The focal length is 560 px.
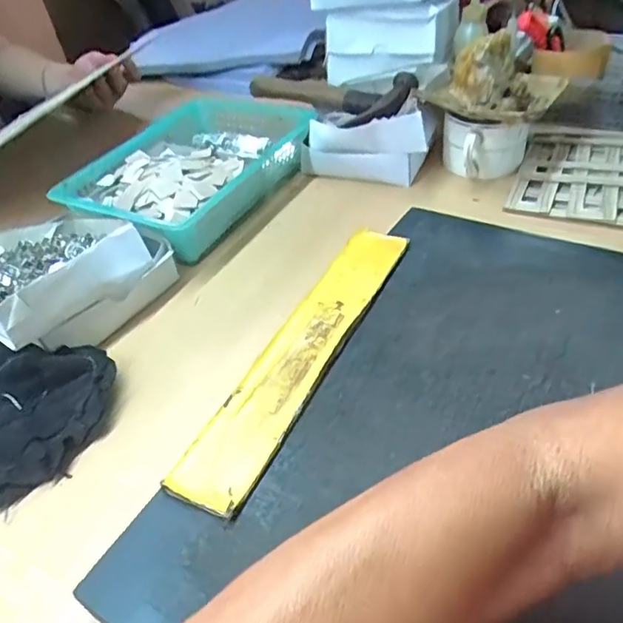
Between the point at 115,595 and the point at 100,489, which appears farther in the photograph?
the point at 100,489

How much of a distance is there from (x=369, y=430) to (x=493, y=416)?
2.92 inches

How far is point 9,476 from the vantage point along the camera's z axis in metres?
0.35

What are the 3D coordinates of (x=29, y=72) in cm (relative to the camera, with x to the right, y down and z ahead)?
(-41.6, -35.2, 82.6)

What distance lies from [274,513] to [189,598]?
0.06 metres

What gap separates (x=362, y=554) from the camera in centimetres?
18.3

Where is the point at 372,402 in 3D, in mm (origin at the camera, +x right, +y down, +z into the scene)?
(38, 56, 345)

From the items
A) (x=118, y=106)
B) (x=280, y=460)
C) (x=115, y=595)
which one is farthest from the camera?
(x=118, y=106)

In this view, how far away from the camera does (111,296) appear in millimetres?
430

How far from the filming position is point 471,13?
0.58 meters

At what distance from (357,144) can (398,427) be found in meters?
0.32

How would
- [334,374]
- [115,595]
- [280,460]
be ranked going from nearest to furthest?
[115,595], [280,460], [334,374]

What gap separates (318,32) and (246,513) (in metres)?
0.68

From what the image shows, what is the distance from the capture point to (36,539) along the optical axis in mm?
328

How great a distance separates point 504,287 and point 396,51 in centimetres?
33.0

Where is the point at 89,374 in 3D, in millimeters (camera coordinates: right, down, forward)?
(-159, 45, 402)

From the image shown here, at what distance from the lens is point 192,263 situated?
510mm

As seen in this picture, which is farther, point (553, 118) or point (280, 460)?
point (553, 118)

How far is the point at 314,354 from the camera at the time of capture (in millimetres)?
378

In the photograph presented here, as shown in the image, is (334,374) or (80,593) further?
(334,374)

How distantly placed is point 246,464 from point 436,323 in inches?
6.55

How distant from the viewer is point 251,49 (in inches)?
35.78

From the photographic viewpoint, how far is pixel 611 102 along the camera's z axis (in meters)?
0.59
